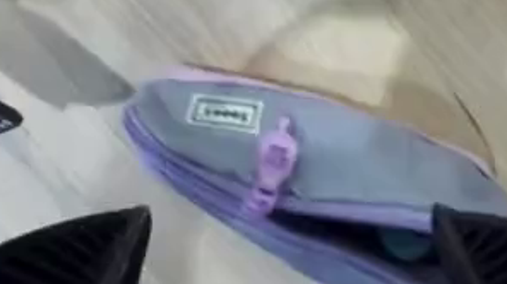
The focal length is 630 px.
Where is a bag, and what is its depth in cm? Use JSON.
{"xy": [319, 178], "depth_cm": 30.2}
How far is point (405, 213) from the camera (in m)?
0.29
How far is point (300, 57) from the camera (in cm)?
37.4
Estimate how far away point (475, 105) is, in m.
0.37
